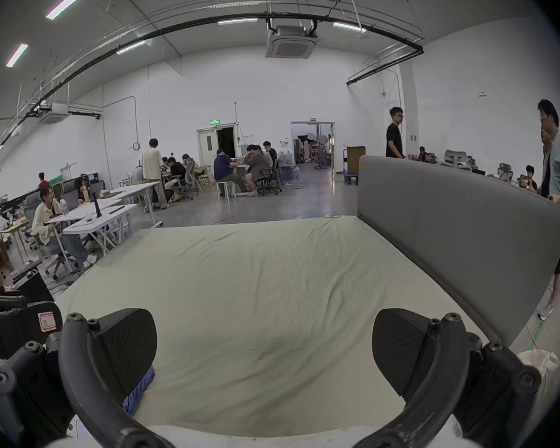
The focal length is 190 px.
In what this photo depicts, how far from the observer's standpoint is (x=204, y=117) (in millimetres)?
6147

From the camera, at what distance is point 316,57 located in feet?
18.860

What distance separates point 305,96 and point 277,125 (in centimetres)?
162.1

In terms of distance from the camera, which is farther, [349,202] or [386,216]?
[349,202]

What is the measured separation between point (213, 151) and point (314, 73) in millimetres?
5039

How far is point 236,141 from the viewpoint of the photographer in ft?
21.729

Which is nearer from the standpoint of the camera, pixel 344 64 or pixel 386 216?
pixel 386 216

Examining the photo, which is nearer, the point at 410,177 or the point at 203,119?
the point at 410,177

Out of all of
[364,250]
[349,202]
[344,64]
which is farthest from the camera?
[344,64]

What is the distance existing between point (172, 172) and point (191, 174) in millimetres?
511

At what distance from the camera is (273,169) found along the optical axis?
4.790m

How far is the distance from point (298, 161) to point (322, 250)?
719.5 cm

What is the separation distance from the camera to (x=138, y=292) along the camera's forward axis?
731 millimetres

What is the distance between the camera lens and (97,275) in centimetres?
80.5

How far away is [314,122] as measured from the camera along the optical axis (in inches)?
266.31

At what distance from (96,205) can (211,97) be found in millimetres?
6716

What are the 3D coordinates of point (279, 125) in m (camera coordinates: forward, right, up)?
(6.657, 0.015, 3.657)

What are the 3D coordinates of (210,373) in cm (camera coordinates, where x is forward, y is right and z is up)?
(43.7, -19.2, -44.2)

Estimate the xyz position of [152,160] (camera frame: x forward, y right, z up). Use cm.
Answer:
(333.7, -265.7, 131.2)

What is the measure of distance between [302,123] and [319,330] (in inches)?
296.23

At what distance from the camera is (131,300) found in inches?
26.68

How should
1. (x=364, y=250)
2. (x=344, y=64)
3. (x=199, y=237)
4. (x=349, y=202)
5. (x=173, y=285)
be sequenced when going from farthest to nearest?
(x=344, y=64) > (x=349, y=202) > (x=199, y=237) > (x=364, y=250) > (x=173, y=285)

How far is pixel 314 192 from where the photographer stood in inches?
191.58
